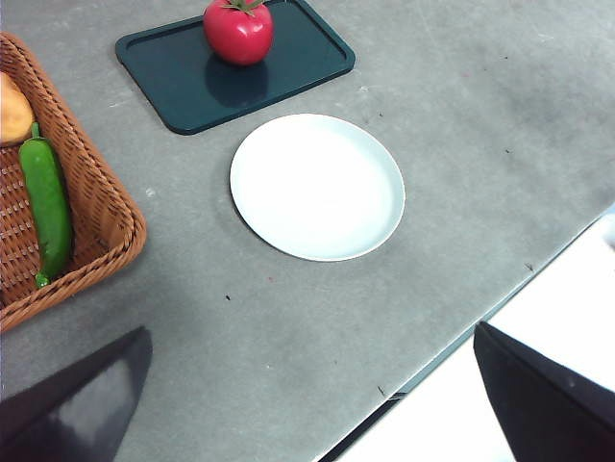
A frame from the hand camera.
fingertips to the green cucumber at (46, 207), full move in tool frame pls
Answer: 9.0 inches left, 1.6 inches down, 9.9 inches forward
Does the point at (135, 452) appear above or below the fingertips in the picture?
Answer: below
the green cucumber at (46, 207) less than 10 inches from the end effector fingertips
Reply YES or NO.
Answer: NO
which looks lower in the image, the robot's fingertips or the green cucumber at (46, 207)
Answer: the robot's fingertips
